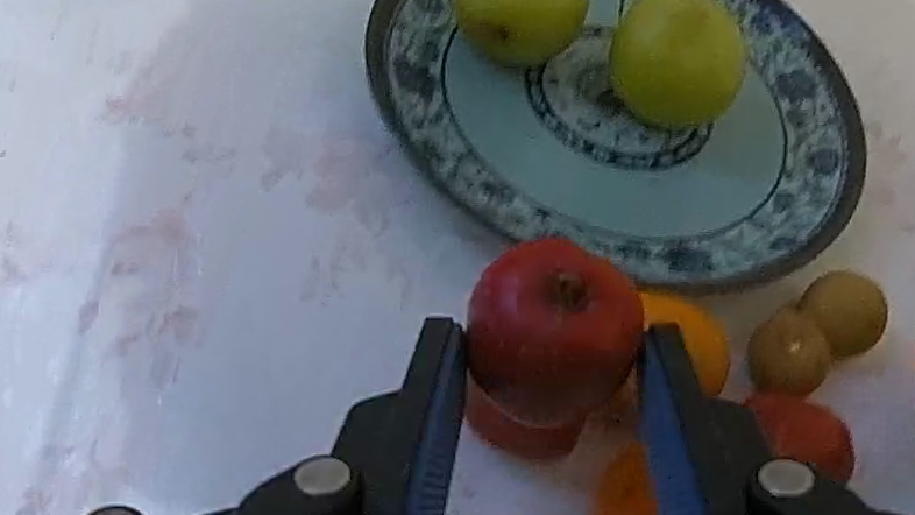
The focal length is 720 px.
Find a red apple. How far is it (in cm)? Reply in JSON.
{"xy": [558, 321], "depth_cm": 11.0}
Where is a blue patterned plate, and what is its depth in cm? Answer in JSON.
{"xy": [738, 199], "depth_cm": 22.9}
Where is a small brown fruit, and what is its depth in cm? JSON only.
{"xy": [791, 358], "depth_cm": 17.8}
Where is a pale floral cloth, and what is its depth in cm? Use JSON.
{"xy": [137, 237], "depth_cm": 17.6}
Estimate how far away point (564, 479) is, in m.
0.164
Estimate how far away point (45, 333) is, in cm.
15.1
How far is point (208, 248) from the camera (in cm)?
18.0
